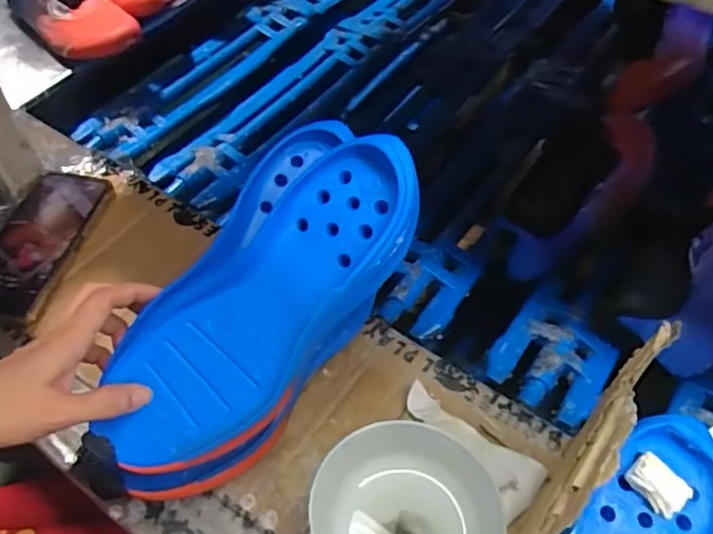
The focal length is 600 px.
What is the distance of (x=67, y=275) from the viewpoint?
537mm

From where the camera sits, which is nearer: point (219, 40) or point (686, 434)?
point (686, 434)

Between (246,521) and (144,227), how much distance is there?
0.966 ft

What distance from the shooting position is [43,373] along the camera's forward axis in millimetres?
352

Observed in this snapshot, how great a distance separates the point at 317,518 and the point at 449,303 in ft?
0.87

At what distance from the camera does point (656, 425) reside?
36.3 centimetres

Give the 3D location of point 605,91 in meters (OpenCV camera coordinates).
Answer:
(0.300, -0.212, 0.739)

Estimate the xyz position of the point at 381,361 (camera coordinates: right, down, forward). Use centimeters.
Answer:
(2.0, 7.5, 48.2)

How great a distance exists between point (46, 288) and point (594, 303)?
0.48 metres

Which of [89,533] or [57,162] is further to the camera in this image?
[57,162]

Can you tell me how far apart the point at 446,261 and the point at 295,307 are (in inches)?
9.53

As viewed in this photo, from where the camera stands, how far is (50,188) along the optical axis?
23.03 inches

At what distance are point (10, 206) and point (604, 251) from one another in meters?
0.57

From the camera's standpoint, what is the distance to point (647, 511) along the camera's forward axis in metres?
0.35

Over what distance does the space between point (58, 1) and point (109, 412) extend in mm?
585

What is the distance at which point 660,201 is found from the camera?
22.05 inches

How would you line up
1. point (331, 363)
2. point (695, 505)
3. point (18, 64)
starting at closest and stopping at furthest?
point (695, 505) → point (331, 363) → point (18, 64)

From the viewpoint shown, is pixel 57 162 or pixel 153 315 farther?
pixel 57 162

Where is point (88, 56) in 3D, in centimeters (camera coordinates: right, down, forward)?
(-32.0, -25.1, 71.2)

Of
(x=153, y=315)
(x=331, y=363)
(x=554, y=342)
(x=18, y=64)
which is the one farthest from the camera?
(x=18, y=64)

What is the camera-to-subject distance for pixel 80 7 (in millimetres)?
725

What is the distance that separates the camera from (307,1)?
0.91 m

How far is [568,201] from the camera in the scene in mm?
539
